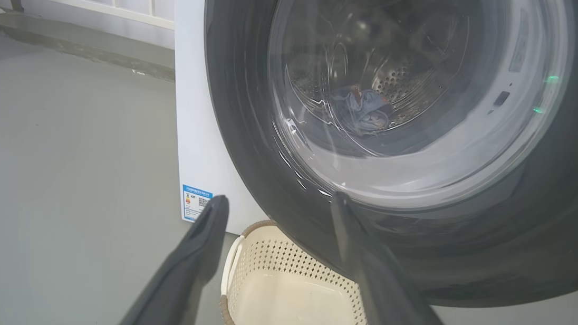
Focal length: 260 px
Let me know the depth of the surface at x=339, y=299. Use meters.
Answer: 0.557m
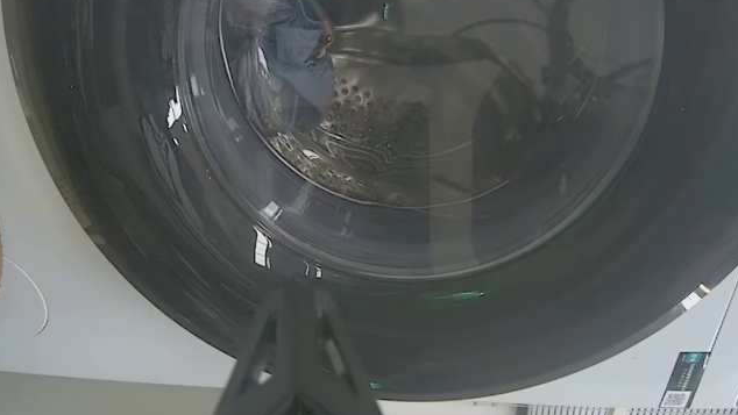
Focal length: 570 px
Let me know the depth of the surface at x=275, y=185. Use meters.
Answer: 0.424m
